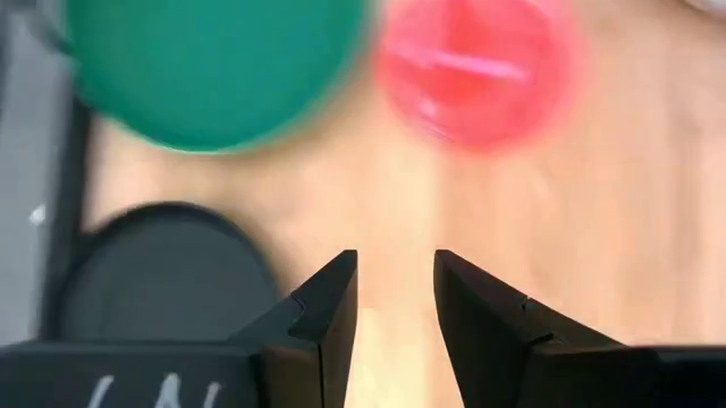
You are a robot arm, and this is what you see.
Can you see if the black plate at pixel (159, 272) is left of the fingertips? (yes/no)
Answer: yes
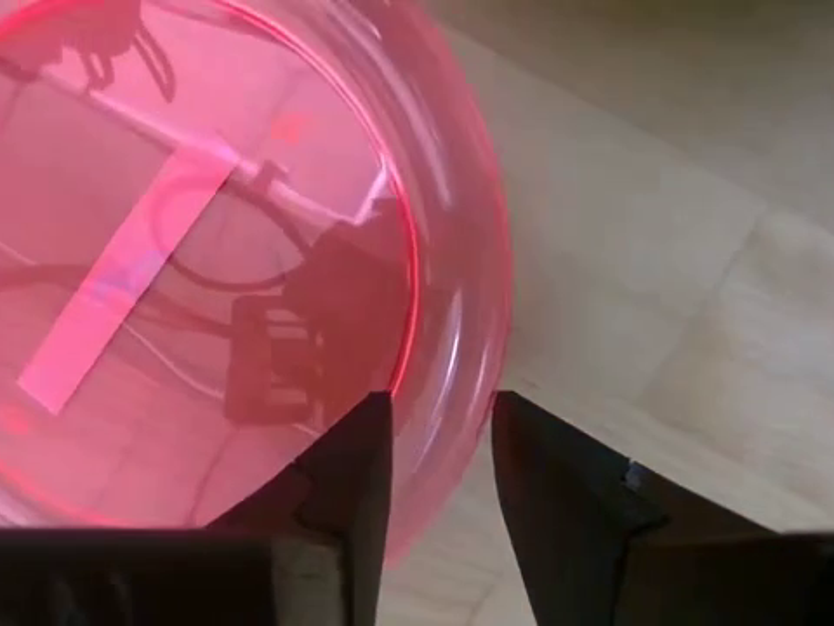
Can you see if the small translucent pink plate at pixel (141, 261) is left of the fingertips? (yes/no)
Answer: yes
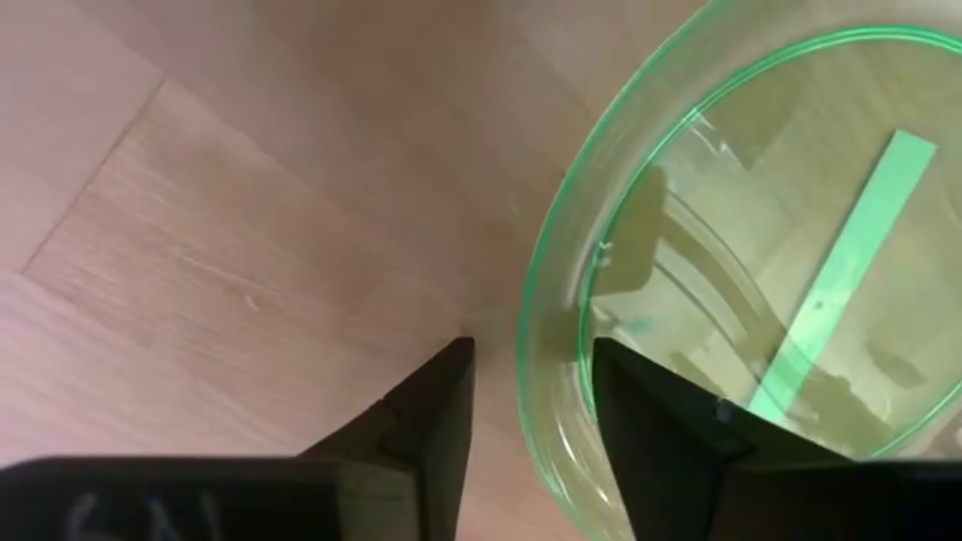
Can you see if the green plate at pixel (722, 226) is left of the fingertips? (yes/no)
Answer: no
